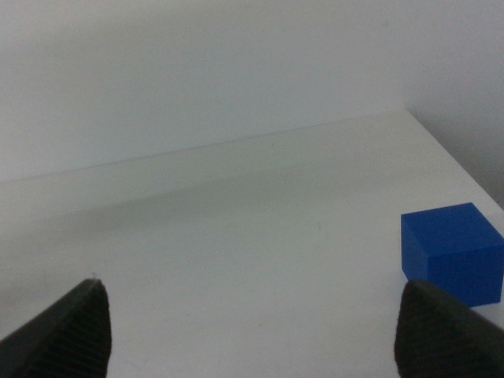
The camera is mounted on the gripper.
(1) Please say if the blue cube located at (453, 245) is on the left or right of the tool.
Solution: right
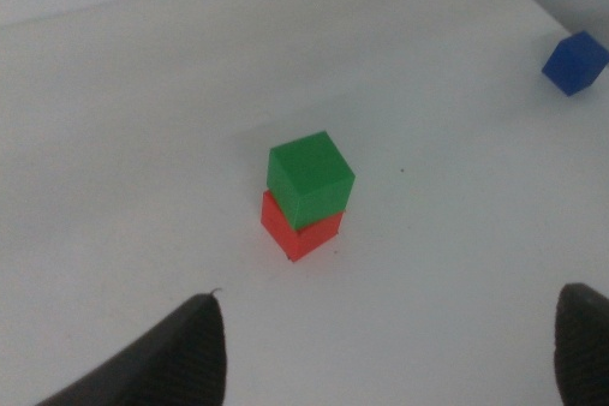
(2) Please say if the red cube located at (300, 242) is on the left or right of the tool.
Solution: left
